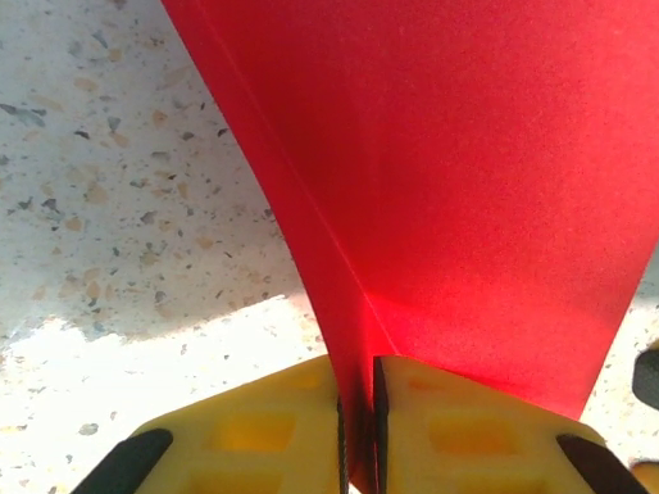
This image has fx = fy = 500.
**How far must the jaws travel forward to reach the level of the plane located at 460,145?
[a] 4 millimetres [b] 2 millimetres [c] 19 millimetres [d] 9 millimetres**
c

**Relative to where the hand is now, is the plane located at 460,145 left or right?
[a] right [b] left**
a

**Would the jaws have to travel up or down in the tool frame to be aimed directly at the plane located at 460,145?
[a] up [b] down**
a

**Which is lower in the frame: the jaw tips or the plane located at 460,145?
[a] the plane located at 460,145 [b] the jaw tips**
b

